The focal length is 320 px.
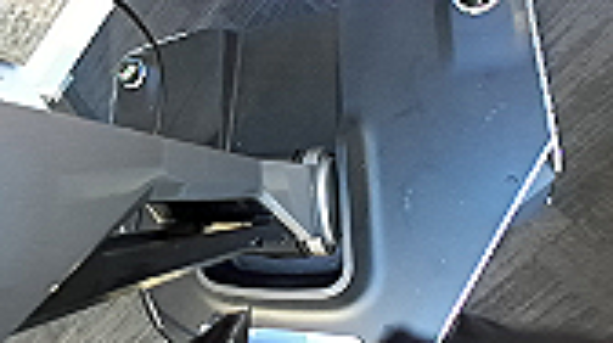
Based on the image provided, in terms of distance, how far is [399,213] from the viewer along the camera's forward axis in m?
0.371

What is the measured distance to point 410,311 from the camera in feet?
1.138

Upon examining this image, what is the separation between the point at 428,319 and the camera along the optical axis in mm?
339

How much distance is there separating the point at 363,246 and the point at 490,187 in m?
0.153

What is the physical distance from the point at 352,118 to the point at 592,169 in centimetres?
46.7

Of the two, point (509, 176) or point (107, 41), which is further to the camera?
point (107, 41)

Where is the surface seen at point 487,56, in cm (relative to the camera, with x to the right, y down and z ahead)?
(22.1, -13.8, 37.0)

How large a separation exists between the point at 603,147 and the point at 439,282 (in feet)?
1.520

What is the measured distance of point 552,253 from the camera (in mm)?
556

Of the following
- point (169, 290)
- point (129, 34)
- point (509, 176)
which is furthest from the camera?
point (129, 34)

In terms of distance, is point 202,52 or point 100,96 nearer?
point 202,52

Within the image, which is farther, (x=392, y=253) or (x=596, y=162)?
(x=596, y=162)

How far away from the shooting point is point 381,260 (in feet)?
1.206

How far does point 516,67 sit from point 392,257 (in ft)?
0.842

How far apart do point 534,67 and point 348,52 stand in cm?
21.7

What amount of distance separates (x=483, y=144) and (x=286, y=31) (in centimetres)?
33.9

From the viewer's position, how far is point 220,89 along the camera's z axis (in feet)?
1.631

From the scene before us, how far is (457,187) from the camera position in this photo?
0.353m

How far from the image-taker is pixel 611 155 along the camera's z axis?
545 millimetres

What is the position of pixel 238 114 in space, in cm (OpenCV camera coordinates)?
(-9.3, -9.4, 50.6)

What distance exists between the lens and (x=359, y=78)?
0.424 metres

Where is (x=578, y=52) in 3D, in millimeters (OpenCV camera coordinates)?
(510, -221, 574)

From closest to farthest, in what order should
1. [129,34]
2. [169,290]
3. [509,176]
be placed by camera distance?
[509,176] → [169,290] → [129,34]
